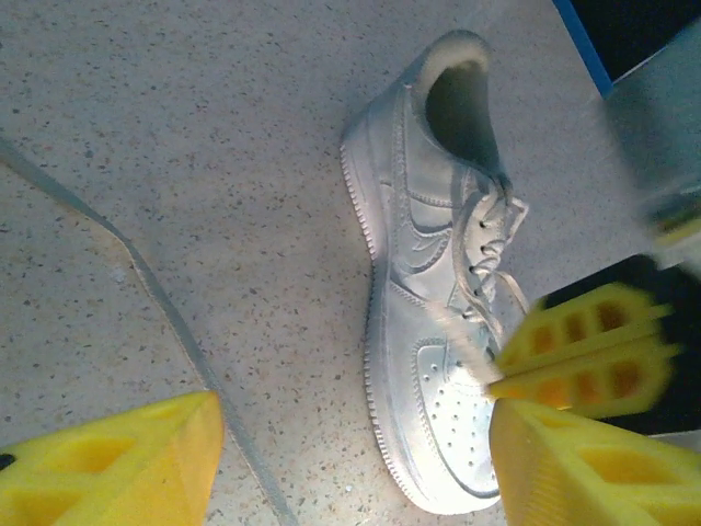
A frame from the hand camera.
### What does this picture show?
A white lace-up sneaker lies on a pale speckled surface, with yellow gripper fingers around it and a thin grey strip running along the left.

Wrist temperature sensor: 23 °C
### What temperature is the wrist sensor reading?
23 °C

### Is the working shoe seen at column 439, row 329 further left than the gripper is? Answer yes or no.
no

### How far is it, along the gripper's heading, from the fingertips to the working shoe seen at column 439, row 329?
About 126 mm, forward only.

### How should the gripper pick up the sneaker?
Grip it gently, avoiding the loose laces.

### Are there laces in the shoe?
Yes, the shoe has laces threaded through it.

